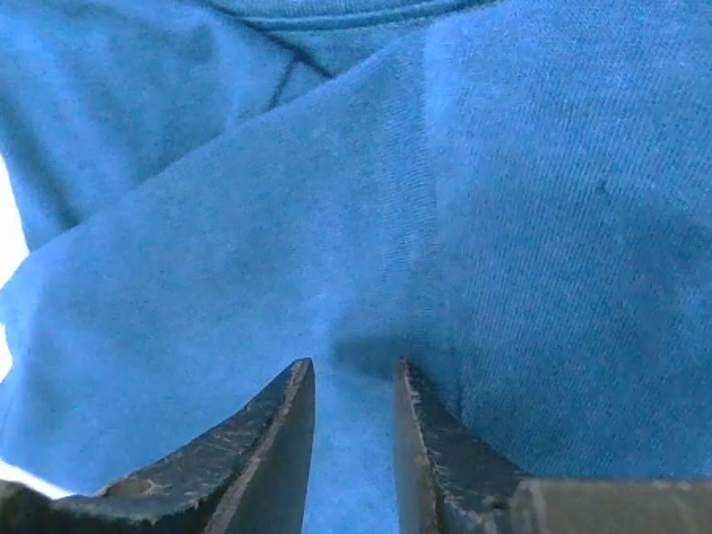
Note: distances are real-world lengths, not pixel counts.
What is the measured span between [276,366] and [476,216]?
7.1 centimetres

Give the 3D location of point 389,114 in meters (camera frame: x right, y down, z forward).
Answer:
(0.007, -0.030, 0.122)

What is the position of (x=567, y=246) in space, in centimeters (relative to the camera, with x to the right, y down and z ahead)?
(3.8, -0.4, 11.0)

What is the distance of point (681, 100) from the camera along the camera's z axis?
9.5 centimetres

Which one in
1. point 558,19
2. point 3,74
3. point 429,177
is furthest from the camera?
point 3,74

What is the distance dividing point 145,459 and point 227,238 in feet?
0.281

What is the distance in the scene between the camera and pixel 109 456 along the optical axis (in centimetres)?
19.6

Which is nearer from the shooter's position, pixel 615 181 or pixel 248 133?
pixel 615 181

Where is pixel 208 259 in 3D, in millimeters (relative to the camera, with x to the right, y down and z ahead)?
(-36, -2, 154)

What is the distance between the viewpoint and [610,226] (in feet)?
0.345

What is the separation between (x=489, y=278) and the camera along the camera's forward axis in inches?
4.71

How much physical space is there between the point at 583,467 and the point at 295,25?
0.108m

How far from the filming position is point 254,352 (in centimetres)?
16.2

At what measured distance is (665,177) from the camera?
0.099 metres

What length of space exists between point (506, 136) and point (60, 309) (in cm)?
13.8

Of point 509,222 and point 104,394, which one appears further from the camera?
point 104,394

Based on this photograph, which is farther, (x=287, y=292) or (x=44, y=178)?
(x=44, y=178)

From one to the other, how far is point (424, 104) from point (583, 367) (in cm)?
5.8

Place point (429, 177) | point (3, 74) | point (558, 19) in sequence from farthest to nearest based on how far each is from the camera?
point (3, 74)
point (429, 177)
point (558, 19)

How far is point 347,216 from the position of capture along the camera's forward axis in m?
0.135

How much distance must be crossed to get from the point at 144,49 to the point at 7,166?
0.230ft

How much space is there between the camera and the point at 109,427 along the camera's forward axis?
0.193 meters

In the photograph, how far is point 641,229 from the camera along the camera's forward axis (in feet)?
0.339
